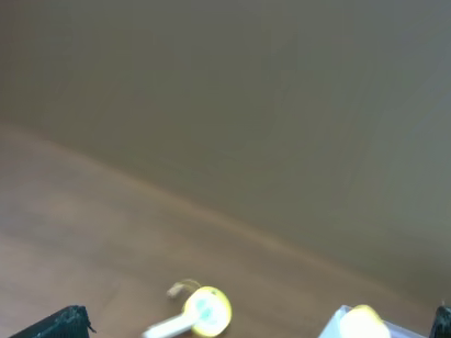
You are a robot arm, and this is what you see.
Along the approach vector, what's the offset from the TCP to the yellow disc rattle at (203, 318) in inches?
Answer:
8.1 inches more.
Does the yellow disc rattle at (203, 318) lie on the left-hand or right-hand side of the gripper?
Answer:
Left!
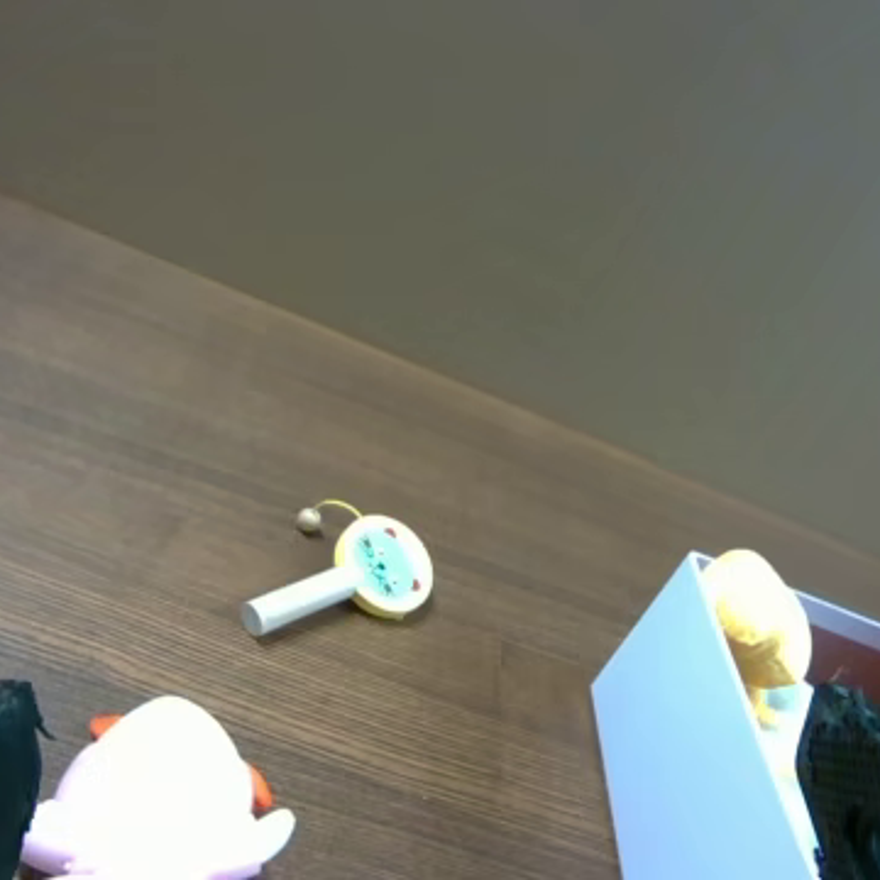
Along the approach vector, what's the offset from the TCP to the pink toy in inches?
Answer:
2.8 inches more.
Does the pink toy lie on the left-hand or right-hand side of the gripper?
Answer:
Left!
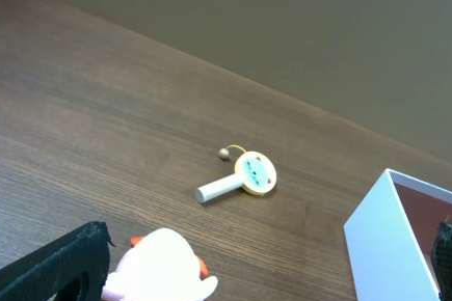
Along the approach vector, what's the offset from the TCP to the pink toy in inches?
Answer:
2.8 inches more.
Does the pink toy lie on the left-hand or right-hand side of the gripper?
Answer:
Left!
